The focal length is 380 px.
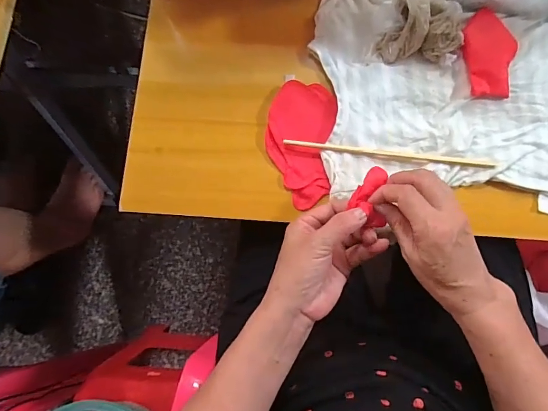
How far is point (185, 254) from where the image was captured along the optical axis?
963mm

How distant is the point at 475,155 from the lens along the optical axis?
1.240 ft

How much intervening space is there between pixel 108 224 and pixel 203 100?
2.238ft

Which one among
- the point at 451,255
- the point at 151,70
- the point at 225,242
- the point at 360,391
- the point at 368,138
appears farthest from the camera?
the point at 225,242

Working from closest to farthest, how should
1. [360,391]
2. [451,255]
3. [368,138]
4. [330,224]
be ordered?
[451,255] < [330,224] < [360,391] < [368,138]

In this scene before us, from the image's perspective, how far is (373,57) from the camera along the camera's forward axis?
0.417m

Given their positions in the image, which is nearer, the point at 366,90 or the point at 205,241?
the point at 366,90

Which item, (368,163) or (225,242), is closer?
(368,163)

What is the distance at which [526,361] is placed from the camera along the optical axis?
0.295 m

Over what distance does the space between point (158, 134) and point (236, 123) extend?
0.091 meters

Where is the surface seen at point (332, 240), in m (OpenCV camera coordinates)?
(0.053, 0.031, 0.331)

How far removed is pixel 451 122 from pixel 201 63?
0.980 ft

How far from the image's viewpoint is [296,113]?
423 mm

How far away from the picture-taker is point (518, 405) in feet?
0.953

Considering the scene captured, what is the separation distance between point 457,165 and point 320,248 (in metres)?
0.183

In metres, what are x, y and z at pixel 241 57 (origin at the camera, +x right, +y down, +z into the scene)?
(-0.038, -0.179, 0.456)

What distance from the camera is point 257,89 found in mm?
448

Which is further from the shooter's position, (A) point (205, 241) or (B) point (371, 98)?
(A) point (205, 241)

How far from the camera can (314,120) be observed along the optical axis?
1.385ft

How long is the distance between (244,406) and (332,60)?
0.359m

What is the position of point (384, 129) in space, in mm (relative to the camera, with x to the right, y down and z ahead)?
(123, -85, 405)

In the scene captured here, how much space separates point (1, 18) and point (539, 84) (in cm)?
61.9

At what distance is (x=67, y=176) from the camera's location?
941mm
